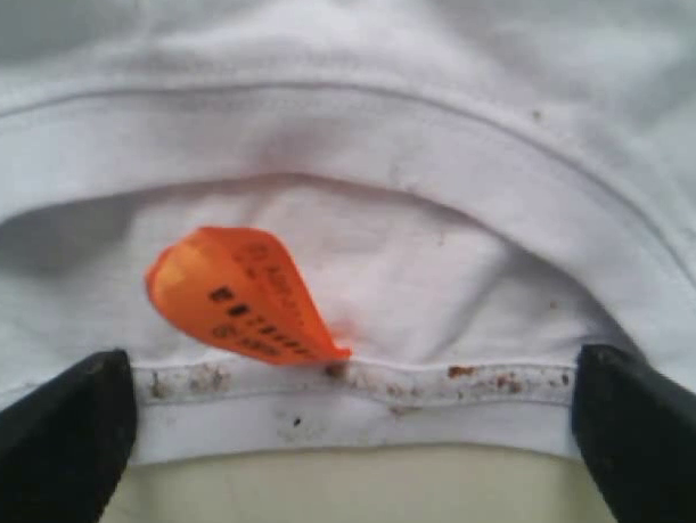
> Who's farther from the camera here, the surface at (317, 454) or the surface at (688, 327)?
The surface at (317, 454)
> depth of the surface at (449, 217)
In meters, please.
0.113 m
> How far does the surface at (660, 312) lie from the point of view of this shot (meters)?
0.113 m
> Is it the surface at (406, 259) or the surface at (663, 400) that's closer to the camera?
The surface at (663, 400)
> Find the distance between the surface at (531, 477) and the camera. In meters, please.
0.140 m
